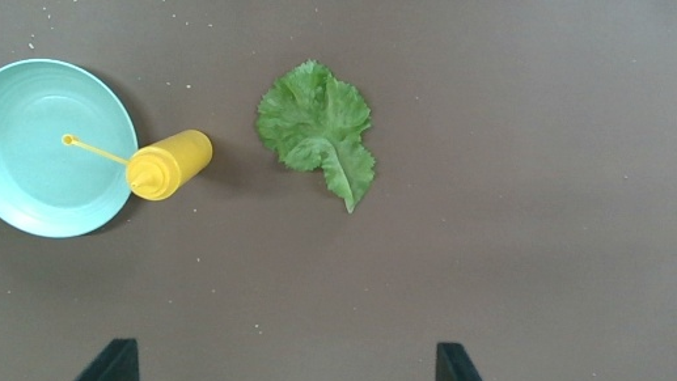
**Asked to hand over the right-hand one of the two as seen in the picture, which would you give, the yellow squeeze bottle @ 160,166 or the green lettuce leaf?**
the green lettuce leaf

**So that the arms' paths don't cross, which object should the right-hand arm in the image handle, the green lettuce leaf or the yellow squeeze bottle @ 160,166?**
the green lettuce leaf

